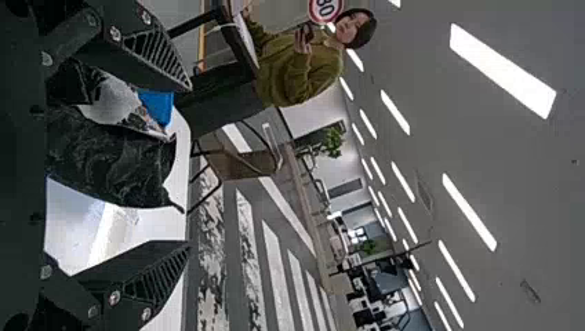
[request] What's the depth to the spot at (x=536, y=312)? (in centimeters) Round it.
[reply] 353
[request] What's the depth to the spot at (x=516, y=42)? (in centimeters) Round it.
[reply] 228
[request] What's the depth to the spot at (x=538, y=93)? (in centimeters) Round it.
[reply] 214
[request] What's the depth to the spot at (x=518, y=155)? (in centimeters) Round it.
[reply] 275
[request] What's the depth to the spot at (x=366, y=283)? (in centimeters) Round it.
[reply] 929
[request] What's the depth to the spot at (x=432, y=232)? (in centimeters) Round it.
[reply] 662
